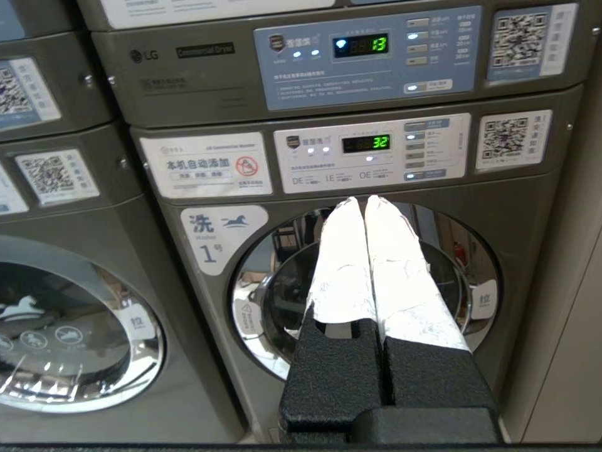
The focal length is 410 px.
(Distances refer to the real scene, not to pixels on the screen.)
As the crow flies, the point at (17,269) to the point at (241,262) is 42.9 centimetres.
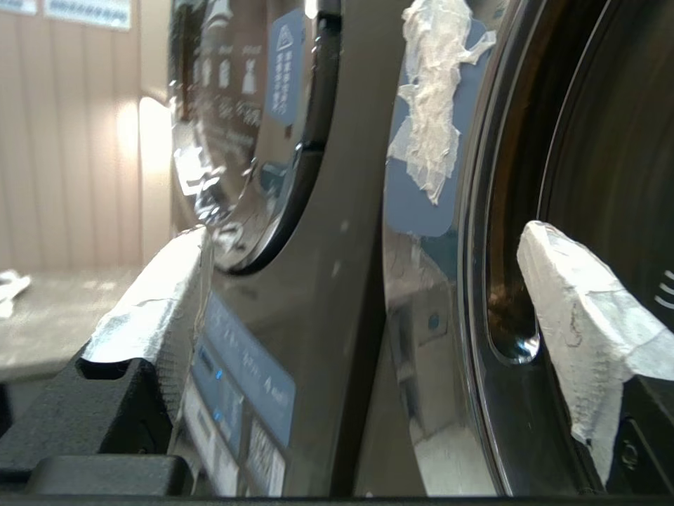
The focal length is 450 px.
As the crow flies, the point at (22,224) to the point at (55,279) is 18.6 centimetres.
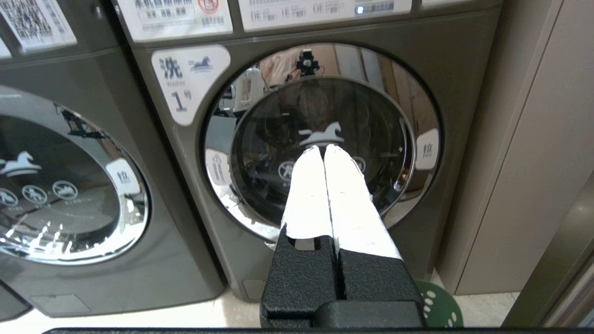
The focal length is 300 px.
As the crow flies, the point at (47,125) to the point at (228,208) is 42.8 centimetres.
